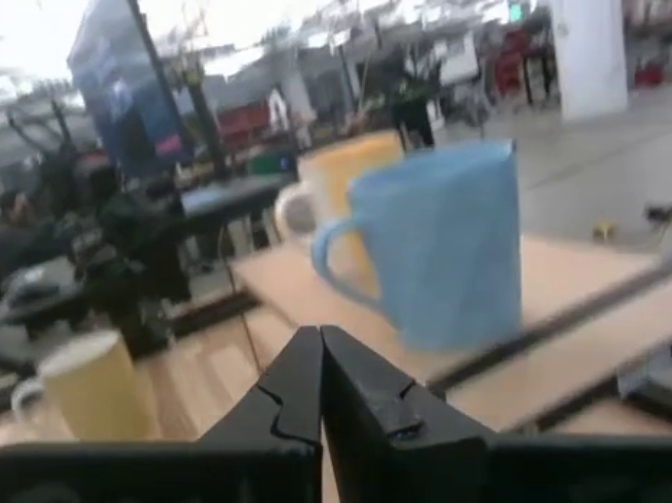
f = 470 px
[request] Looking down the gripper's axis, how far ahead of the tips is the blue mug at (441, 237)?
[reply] 119 millimetres
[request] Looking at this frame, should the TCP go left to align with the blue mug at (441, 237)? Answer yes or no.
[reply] no
